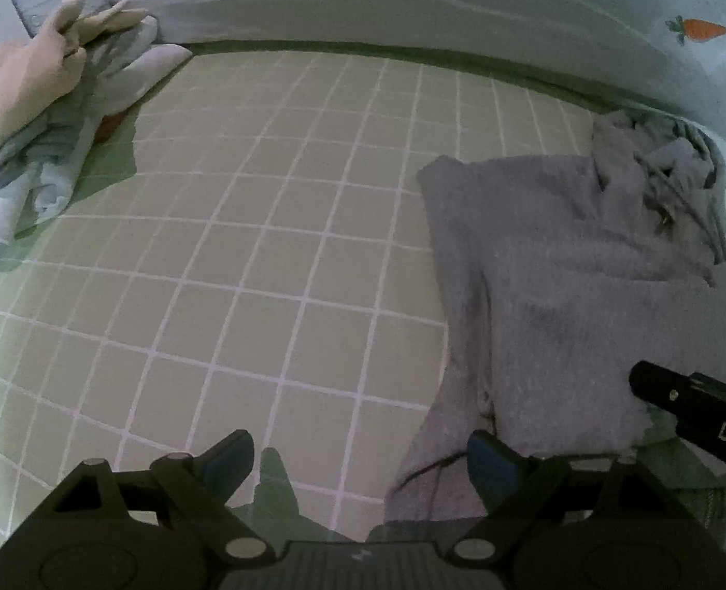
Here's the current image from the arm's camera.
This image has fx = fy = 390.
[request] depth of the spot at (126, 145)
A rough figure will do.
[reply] 11 inches
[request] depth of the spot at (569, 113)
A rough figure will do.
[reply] 13 inches
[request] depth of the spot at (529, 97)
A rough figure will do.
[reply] 13 inches
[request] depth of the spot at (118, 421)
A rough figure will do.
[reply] 6 inches
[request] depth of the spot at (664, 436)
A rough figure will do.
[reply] 6 inches
